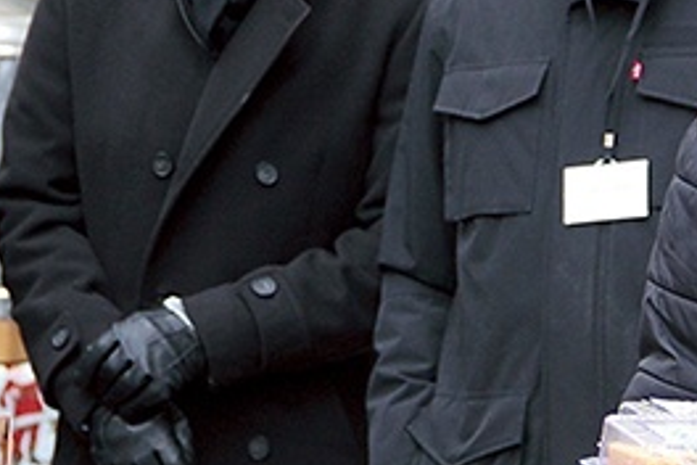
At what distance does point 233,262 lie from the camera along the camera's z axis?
417cm

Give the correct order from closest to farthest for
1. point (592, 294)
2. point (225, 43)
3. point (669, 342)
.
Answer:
point (669, 342)
point (592, 294)
point (225, 43)

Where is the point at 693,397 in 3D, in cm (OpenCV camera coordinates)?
(38, 18, 276)

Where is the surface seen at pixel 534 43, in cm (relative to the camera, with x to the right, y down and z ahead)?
(28, -28, 369)

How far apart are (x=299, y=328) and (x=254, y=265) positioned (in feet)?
0.65

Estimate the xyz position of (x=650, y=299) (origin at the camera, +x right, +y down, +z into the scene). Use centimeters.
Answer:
(35, 8, 284)

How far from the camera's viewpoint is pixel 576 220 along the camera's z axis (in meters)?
3.59

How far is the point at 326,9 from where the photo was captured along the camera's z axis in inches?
165

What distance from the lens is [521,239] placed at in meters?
3.63

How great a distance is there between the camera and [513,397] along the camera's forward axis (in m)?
3.61

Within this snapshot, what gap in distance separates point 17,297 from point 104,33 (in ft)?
1.58

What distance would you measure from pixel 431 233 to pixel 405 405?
269mm

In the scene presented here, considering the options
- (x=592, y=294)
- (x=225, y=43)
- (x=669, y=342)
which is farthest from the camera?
(x=225, y=43)

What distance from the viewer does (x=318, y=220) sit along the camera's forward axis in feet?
13.8

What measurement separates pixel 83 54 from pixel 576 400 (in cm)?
118

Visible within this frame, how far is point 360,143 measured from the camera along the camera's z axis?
419 centimetres

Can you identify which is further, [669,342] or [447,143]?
[447,143]

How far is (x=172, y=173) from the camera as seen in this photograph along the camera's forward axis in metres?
4.17

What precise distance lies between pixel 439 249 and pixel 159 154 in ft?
2.04

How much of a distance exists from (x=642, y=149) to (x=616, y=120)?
0.20 ft

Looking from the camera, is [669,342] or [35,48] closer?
[669,342]

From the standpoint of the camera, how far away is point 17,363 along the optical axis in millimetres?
6010
